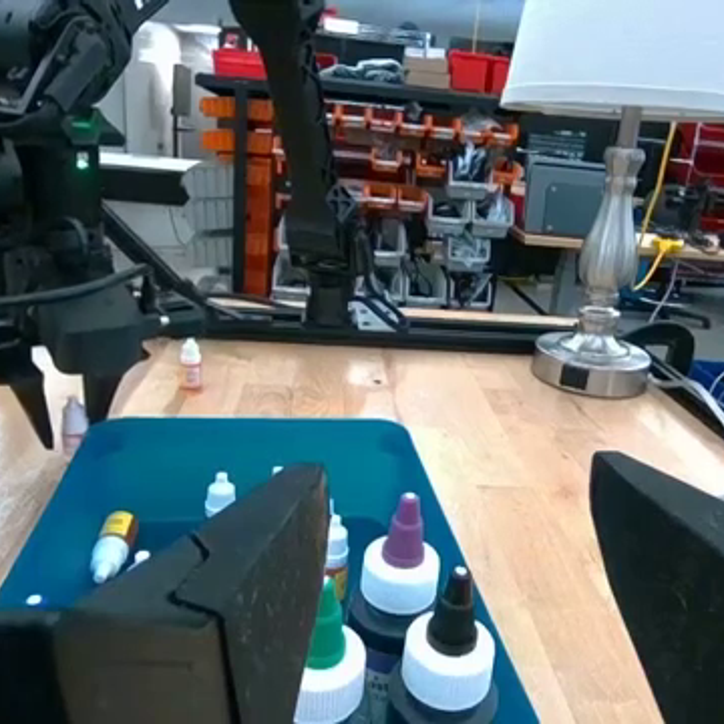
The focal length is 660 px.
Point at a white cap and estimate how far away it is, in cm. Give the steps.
Location: (447, 680)
Edge pixels: (404, 657), (491, 671)
Size in pixels = sqrt((491 - 404)^2 + (671 - 657)^2) = 88 px
Actual size ≈ 2.6 cm
Distance = focal length * actual size / size in pixels = 660 * 2.6 / 88 = 19.5 cm
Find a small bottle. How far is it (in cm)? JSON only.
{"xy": [117, 539], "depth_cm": 35.4}
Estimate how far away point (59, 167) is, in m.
0.368
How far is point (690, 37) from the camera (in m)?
0.534
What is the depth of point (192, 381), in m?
0.607
